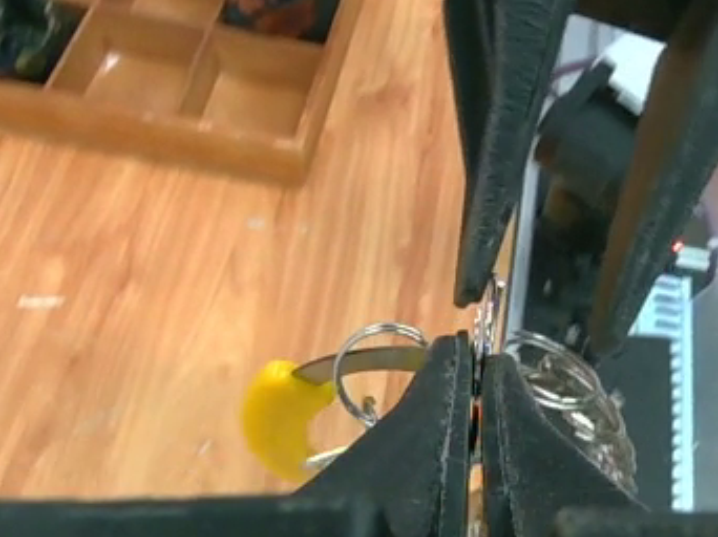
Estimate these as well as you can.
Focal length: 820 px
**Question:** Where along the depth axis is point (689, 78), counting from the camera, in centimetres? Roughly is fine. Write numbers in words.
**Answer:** thirteen centimetres

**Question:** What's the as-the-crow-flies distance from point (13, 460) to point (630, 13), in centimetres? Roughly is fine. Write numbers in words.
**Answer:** forty-five centimetres

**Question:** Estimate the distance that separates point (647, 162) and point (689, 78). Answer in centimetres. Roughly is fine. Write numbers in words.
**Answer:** two centimetres

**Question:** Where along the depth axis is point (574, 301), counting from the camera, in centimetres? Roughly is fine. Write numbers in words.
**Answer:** fifty-five centimetres

